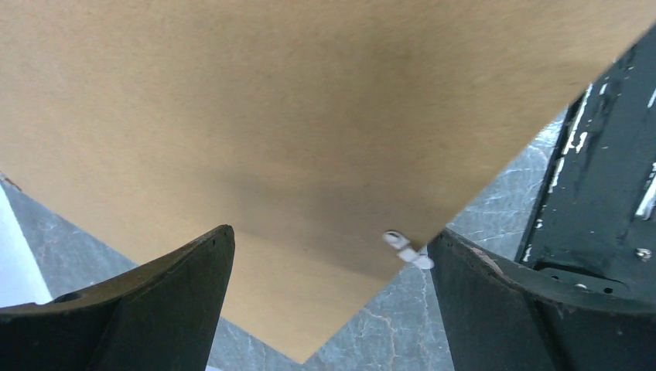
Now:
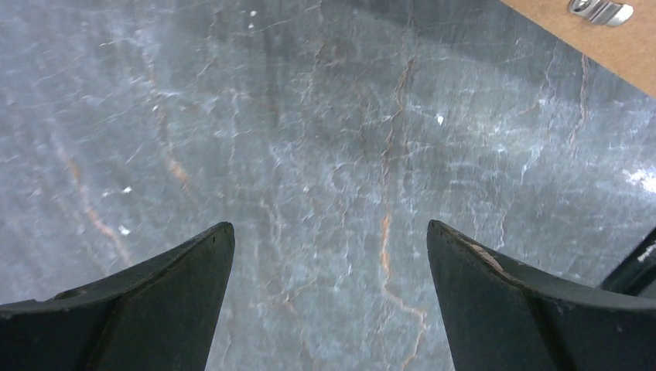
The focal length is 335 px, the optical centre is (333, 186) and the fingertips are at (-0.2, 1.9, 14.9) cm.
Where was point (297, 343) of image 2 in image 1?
[311, 351]
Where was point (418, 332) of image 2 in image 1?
[390, 335]
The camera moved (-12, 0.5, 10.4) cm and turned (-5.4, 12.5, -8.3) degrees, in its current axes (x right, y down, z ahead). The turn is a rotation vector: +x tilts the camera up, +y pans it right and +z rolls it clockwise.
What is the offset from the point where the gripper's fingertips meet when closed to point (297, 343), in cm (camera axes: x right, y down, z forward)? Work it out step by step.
In image 1: (311, 351)
Lens distortion: small
With the camera's turn undone = (311, 351) rotated by (5.4, -12.5, 8.3) degrees = (216, 310)
Parallax in x = 216 - 297 = -81 px
Pixels from centre = 216 - 333 = -117 px
Depth = (focal length * move right - pixels from centre * move ahead) / parallax = (335 * (-12) - (-117) * 10.4) / (-81) = (-4020 - (-1216.8)) / (-81) = -2803.2 / (-81) = 34.6 cm
Right of the camera = (x - centre x) * depth / focal length = (297 - 333) * 34.6 / 335 = -3.7 cm
Down from the camera = (y - centre y) * depth / focal length = (343 - 186) * 34.6 / 335 = 16.2 cm
From the fingertips = (right, down, depth) - fingertips = (-3.7, 16.2, 34.6) - (-0.2, 1.9, 14.9) = (-3.5, 14.3, 19.7) cm
Would the fingertips close on that exact spot? no
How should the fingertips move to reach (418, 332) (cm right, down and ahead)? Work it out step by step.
In image 1: (390, 335)
Lens distortion: small
With the camera's turn undone = (390, 335) rotated by (5.4, -12.5, 8.3) degrees = (297, 299)
Parallax in x = 297 - 418 = -121 px
Pixels from centre = 297 - 333 = -36 px
Depth = (focal length * move right - pixels from centre * move ahead) / parallax = (335 * (-12) - (-36) * 10.4) / (-121) = (-4020 - (-374.4)) / (-121) = -3645.6 / (-121) = 30.1 cm
Right of the camera = (x - centre x) * depth / focal length = (418 - 333) * 30.1 / 335 = 7.6 cm
Down from the camera = (y - centre y) * depth / focal length = (332 - 186) * 30.1 / 335 = 13.1 cm
From the fingertips = (right, down, depth) - fingertips = (7.6, 13.1, 30.1) - (-0.2, 1.9, 14.9) = (7.8, 11.2, 15.2) cm
Would the fingertips close on that exact spot? no
